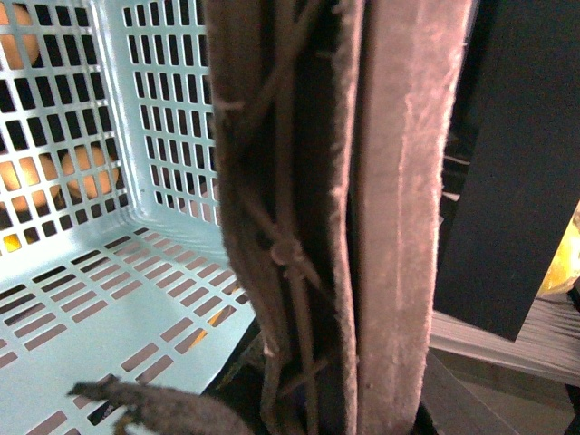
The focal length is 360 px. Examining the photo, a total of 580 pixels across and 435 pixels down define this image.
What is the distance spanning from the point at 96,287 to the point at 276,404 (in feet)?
0.862

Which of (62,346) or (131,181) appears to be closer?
(62,346)

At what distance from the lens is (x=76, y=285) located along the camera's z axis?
0.289 m

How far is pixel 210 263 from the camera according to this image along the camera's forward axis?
30.9 cm

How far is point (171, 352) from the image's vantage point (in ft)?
0.778

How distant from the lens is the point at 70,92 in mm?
287

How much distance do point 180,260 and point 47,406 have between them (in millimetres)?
138

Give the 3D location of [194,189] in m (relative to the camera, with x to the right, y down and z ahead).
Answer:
(-0.089, -0.030, 0.339)

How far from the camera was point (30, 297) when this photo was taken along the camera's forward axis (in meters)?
0.277

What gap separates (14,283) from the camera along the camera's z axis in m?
0.288

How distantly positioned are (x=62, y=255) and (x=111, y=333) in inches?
4.31

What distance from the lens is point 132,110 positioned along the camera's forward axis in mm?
321

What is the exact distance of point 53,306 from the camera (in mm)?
269

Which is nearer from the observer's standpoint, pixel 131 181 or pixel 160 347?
pixel 160 347

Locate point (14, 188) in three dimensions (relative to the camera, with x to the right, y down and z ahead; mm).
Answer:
(-211, -26, 276)

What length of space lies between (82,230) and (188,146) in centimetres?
12.3

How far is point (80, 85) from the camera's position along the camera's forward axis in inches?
11.42

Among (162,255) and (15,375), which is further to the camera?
(162,255)

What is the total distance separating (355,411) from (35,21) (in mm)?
326

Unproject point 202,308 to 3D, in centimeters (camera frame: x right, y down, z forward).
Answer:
(-6.5, 6.4, 26.9)

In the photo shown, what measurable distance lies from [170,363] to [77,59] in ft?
0.804
